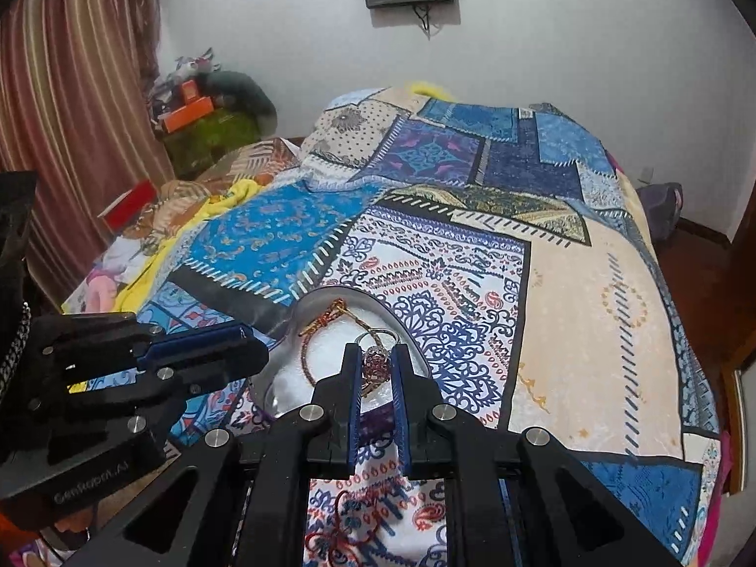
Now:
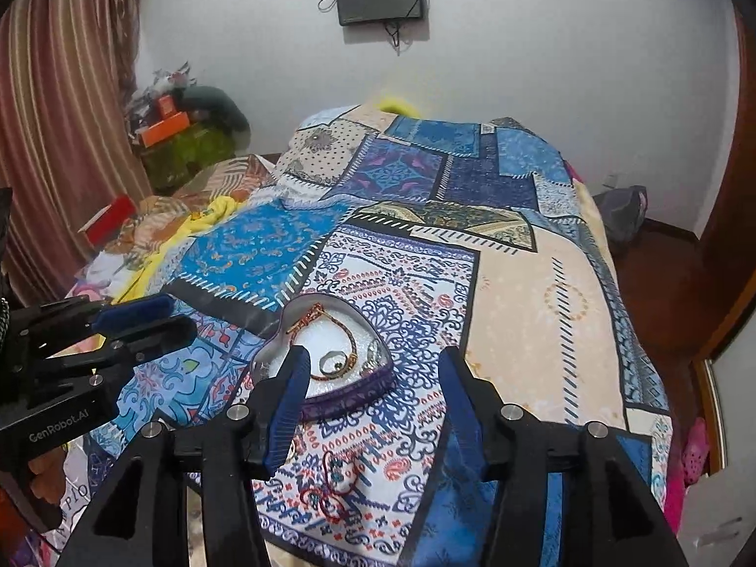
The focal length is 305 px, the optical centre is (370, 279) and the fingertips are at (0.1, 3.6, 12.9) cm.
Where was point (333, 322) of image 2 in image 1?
[357, 323]
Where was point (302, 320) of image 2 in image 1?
[319, 319]
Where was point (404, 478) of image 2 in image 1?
[437, 529]
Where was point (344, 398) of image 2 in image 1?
[367, 422]
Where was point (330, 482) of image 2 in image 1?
[344, 527]
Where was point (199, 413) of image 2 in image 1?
[194, 424]
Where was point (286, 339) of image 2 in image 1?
[298, 342]
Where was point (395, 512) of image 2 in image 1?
out of view
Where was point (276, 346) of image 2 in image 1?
[286, 349]
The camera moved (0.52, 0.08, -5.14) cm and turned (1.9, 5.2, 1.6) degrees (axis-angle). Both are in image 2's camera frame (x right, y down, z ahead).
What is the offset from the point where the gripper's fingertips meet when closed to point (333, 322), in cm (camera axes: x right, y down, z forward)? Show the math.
Match in image 1: (357, 323)
Lens distortion: small
Corrected for the turn = (357, 323) rotated by (-1.9, -5.2, -1.6) degrees = (330, 335)
Parallax in y = 335 − 322 = 13 px
Pixels from centre = 335 − 279 = 56 px
Depth = (focal length × move down − pixels from centre × move ahead) / parallax = (305 × 0.08 − 56 × (-5.14)) / 13 = (24.4 − (-287.84)) / 13 = 312.24 / 13 = 24.0 cm
Right of the camera = (x − centre x) × depth / focal length = (333 − 370) × 24.0 / 305 = -2.9 cm
Down from the camera = (y − centre y) × depth / focal length = (322 − 279) × 24.0 / 305 = 3.4 cm
From the fingertips = (right, down, depth) − fingertips = (-2.9, 3.4, 24.0) − (0.1, 3.6, 12.9) = (-3.0, -0.2, 11.1) cm
If I closed now, would that point be between the fingertips? no
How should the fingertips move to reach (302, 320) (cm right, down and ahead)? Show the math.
Match in image 1: (319, 319)
Lens distortion: small
Corrected for the turn = (319, 319) rotated by (-1.9, -5.2, -1.6) degrees = (291, 332)
Parallax in y = 332 − 320 = 12 px
Pixels from centre = 332 − 279 = 53 px
Depth = (focal length × move down − pixels from centre × move ahead) / parallax = (305 × 0.08 − 53 × (-5.14)) / 12 = (24.4 − (-272.42)) / 12 = 296.82 / 12 = 24.7 cm
Right of the camera = (x − centre x) × depth / focal length = (302 − 370) × 24.7 / 305 = -5.5 cm
Down from the camera = (y − centre y) × depth / focal length = (320 − 279) × 24.7 / 305 = 3.3 cm
From the fingertips = (right, down, depth) − fingertips = (-5.5, 3.3, 24.7) − (0.1, 3.6, 12.9) = (-5.6, -0.3, 11.8) cm
If I closed now, would that point be between the fingertips? no
